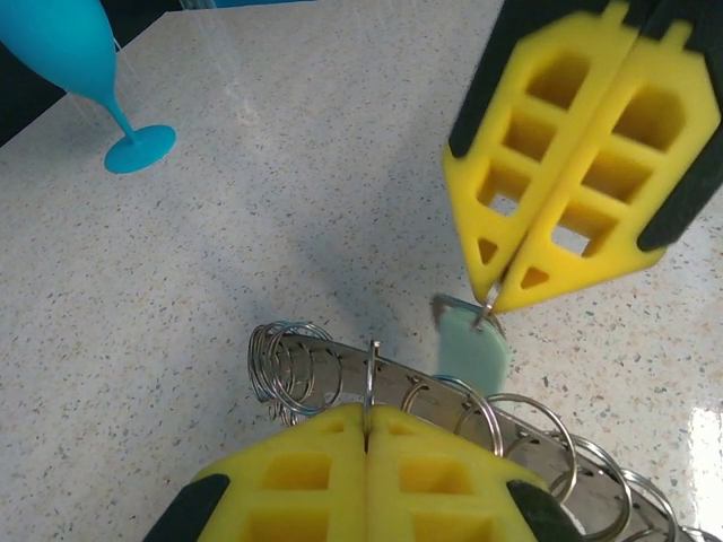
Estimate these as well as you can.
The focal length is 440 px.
Q: the teal-headed key @ (469, 352) relative to the jaws, all three axes please
[millimeters]
A: right: 27; up: 1; forward: 27
